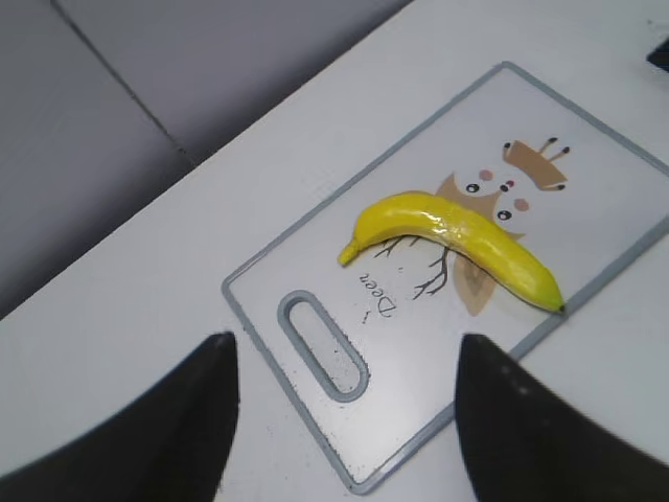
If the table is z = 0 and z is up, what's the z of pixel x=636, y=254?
0 millimetres

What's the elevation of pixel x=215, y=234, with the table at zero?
0 millimetres

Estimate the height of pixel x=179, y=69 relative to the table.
82 millimetres

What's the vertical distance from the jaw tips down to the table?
306 millimetres

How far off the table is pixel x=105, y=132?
78 millimetres

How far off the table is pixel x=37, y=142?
114 millimetres

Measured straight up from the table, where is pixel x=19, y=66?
179 millimetres

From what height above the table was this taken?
424 millimetres

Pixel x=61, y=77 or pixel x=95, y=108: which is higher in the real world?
pixel x=61, y=77

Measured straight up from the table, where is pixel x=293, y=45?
15 millimetres

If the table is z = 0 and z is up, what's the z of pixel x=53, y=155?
93 millimetres

